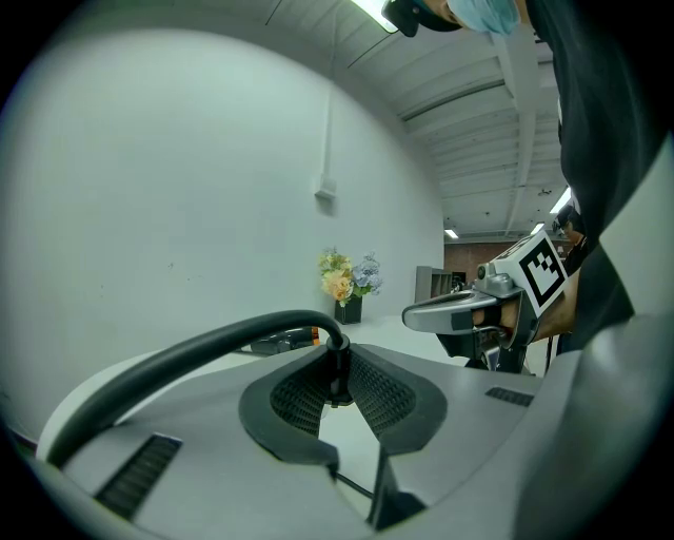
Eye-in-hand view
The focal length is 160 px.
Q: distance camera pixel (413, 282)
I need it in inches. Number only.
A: 52.9
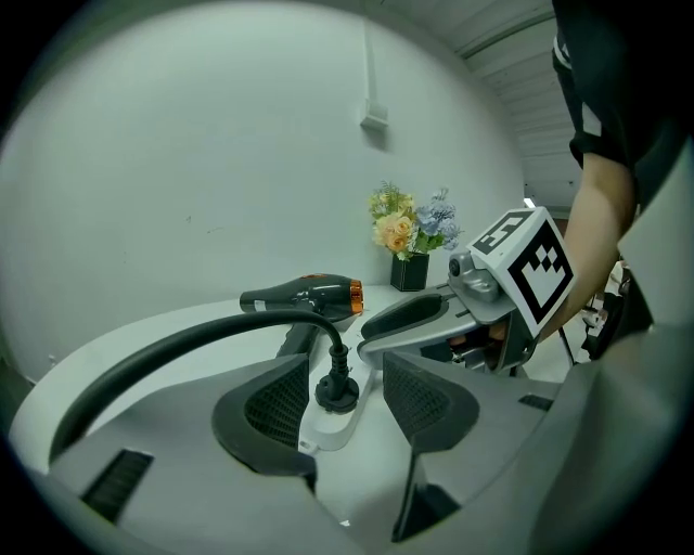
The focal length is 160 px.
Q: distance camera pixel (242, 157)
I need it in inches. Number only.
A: 13.7
